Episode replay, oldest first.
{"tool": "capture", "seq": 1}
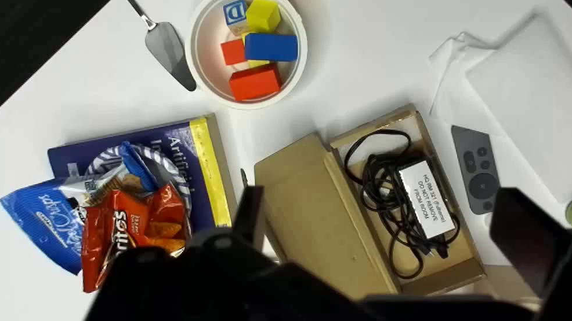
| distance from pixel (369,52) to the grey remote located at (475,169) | 223mm |
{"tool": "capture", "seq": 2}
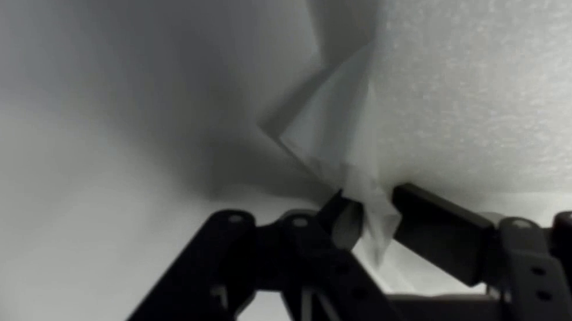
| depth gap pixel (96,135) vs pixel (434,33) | 24mm |
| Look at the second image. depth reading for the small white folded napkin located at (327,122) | 149mm |
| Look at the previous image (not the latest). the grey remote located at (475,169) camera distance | 593mm |
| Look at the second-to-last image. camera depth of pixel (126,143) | 556mm |
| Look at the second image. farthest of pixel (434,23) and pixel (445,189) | pixel (445,189) |
